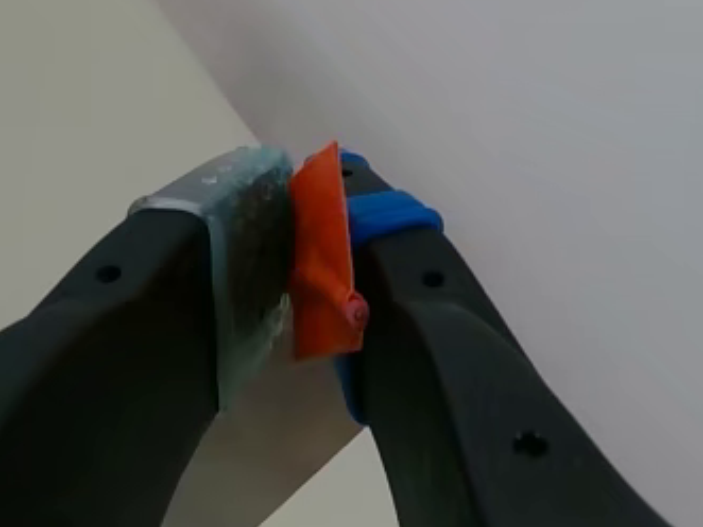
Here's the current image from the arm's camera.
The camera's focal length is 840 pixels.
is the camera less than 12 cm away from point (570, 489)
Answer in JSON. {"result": true}
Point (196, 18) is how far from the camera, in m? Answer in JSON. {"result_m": 0.754}
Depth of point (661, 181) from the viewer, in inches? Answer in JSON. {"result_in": 22.2}
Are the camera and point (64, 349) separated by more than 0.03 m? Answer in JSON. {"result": true}
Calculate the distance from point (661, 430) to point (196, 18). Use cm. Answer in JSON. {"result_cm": 52.8}
